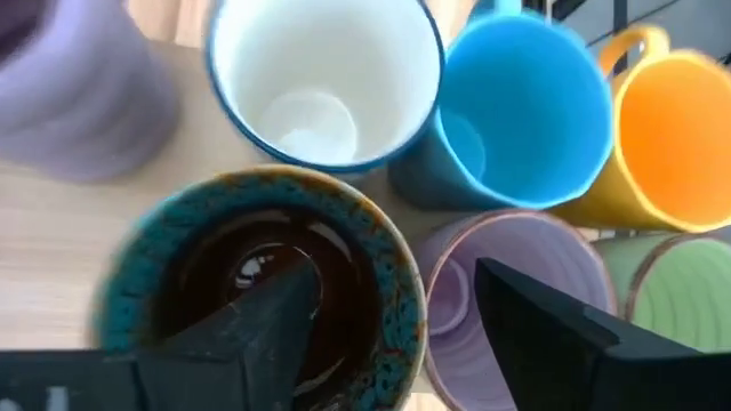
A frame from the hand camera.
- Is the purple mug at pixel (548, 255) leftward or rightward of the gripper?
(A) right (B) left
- A
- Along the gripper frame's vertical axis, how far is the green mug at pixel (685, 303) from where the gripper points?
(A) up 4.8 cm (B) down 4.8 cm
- B
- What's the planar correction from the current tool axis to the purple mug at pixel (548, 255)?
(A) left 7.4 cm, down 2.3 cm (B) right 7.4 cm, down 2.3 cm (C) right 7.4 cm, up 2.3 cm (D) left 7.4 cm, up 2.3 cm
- B
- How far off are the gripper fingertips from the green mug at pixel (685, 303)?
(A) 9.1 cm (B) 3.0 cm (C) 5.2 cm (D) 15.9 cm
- D
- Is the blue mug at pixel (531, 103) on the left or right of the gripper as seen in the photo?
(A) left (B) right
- B
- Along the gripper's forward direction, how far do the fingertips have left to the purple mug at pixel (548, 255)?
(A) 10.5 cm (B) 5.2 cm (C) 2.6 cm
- B
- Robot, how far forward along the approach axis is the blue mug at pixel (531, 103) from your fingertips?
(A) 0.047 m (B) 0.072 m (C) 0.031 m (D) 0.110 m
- D
